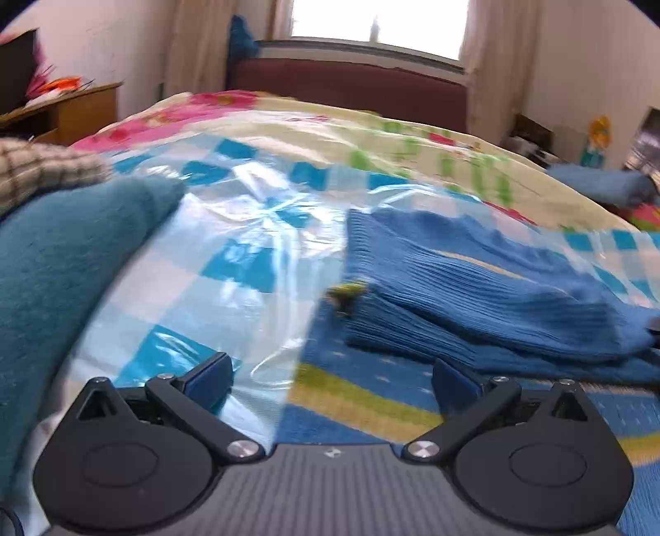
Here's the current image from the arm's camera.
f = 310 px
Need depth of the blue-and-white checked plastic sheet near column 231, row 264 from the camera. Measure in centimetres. 21.1 cm
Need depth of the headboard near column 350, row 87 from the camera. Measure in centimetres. 163.8 cm
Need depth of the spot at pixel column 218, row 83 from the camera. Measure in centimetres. 166.7 cm
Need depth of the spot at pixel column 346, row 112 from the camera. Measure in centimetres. 87.6 cm
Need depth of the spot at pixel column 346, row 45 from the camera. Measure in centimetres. 160.7 cm
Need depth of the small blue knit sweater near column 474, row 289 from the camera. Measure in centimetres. 19.3 cm
